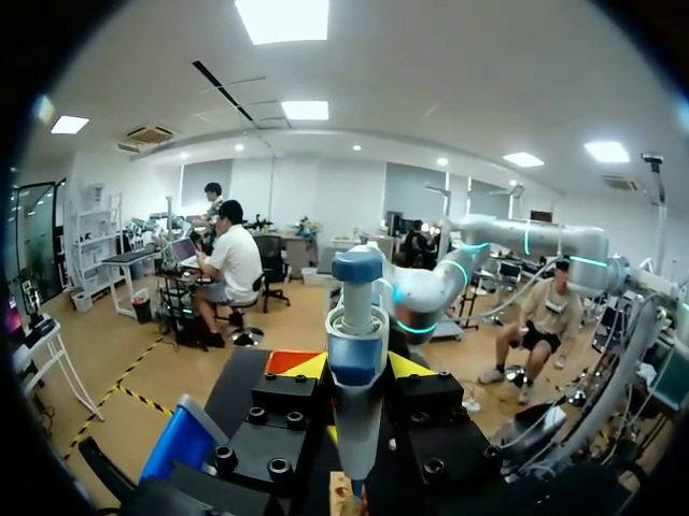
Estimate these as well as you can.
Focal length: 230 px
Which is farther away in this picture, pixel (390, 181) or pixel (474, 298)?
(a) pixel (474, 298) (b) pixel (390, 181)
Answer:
(b) pixel (390, 181)
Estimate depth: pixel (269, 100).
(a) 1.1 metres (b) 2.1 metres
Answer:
(b) 2.1 metres
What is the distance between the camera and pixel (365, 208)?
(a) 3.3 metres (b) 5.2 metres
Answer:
(b) 5.2 metres
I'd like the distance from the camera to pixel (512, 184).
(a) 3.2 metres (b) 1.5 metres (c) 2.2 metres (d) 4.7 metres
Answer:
(d) 4.7 metres
